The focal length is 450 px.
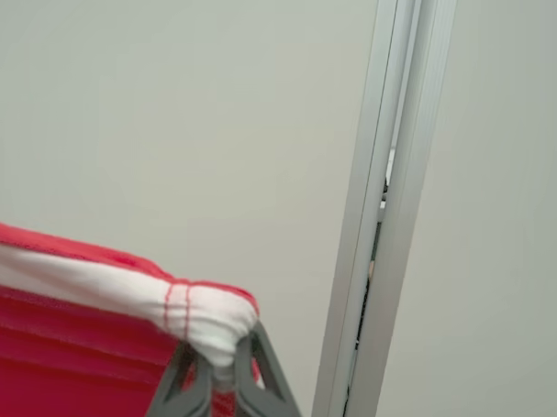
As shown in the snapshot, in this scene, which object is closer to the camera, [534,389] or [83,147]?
[534,389]

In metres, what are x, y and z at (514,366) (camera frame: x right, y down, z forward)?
(0.192, 0.130, 0.385)

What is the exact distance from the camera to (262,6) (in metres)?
0.419

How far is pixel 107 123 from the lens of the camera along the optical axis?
1.519ft

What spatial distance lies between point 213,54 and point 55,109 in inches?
7.59

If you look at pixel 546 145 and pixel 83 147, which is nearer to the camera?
pixel 546 145

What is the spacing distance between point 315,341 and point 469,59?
26.9 cm

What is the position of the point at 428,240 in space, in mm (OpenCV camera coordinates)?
(123, 28, 395)

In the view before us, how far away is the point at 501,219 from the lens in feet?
1.252

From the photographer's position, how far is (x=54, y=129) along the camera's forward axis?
0.482 metres

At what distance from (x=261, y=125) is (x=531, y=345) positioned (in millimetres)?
290

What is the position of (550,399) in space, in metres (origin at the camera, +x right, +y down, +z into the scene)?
(0.219, 0.155, 0.379)

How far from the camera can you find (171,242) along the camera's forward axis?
1.480 ft

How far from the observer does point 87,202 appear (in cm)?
47.1

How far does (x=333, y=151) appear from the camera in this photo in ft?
1.347

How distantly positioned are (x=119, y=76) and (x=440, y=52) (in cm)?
29.7

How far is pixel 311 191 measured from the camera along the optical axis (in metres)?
0.417

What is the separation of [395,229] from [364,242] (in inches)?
1.06

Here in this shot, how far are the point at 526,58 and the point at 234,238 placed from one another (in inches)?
10.77

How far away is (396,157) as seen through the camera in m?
0.397
